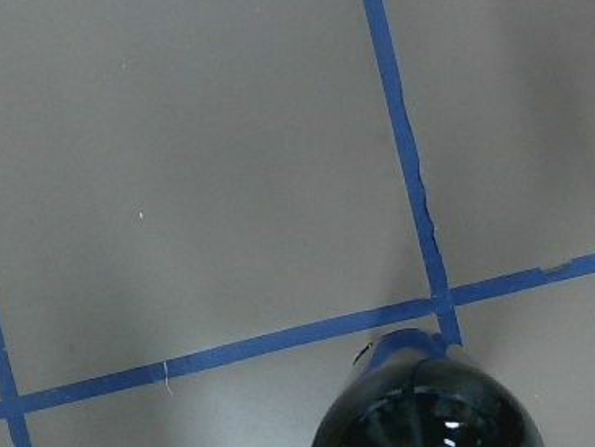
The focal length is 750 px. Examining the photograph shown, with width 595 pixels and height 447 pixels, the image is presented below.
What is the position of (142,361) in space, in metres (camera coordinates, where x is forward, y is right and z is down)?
(0.415, -0.083, 0.075)

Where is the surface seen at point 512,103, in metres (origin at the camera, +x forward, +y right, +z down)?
(0.389, 0.113, -0.063)

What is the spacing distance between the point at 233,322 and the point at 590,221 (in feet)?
0.649

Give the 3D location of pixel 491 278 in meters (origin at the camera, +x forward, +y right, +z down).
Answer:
(0.389, 0.103, 0.029)

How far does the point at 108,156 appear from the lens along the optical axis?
1.377ft

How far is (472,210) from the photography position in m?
0.391

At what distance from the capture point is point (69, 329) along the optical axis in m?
0.421

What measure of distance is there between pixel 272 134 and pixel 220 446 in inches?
6.72

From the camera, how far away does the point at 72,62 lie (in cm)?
42.3

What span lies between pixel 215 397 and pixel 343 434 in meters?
0.199

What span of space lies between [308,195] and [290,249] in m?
0.030

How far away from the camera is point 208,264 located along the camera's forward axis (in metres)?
0.411

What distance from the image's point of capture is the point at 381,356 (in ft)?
0.978

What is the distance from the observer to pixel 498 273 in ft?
1.275

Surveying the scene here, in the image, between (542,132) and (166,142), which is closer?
(542,132)

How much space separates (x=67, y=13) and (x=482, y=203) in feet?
0.794

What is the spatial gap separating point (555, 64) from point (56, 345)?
306mm

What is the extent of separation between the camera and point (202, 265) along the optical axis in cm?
41.1

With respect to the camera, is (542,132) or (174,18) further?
(174,18)

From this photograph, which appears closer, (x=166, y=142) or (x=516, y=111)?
(x=516, y=111)

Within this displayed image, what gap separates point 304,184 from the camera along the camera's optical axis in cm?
40.4
